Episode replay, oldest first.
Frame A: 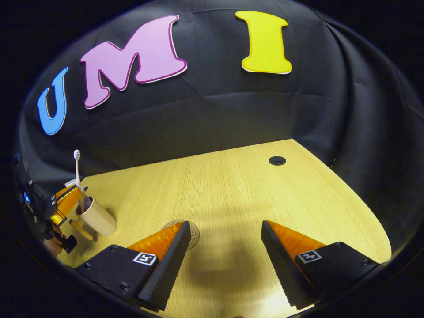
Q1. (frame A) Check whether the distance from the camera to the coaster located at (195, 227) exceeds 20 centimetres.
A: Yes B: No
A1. A

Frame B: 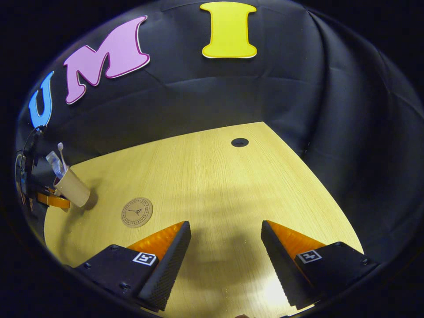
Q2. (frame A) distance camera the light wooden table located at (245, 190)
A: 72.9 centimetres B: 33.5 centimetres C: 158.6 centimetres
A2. B

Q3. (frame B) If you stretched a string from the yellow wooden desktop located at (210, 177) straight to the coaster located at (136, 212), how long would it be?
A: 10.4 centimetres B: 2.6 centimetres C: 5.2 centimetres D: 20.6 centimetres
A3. D

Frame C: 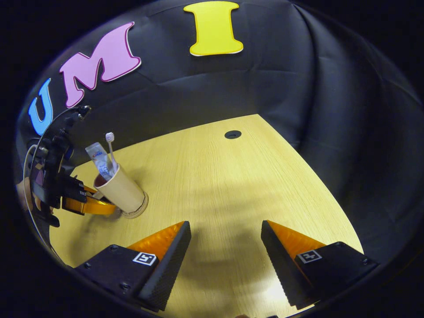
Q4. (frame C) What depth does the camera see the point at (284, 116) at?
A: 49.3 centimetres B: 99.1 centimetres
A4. A

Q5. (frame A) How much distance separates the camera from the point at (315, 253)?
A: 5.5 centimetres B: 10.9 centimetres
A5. A

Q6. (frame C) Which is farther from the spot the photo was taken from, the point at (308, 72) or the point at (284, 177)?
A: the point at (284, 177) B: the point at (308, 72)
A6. B

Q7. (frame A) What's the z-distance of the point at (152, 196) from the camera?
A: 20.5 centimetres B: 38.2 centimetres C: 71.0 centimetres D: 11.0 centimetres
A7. B

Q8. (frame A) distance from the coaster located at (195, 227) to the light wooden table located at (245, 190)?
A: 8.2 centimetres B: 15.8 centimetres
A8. B

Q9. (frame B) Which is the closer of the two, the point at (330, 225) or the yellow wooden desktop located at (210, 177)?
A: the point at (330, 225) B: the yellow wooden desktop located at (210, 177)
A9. A

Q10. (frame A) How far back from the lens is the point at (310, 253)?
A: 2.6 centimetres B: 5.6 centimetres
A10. B

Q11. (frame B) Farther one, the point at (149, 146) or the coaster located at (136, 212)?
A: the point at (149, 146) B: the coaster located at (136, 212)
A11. A

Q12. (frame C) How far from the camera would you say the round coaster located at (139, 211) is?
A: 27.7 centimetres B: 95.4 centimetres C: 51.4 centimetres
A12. A

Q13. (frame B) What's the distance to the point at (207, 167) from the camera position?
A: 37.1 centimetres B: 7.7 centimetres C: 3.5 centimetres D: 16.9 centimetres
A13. A

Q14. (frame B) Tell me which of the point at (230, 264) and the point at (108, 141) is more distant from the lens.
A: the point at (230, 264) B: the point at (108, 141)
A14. B

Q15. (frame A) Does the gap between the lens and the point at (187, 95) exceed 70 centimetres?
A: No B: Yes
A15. A

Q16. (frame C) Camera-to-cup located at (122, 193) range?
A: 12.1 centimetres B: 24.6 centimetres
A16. B

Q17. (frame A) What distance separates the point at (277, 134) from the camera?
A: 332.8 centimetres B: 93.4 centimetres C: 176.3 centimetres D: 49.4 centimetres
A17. D

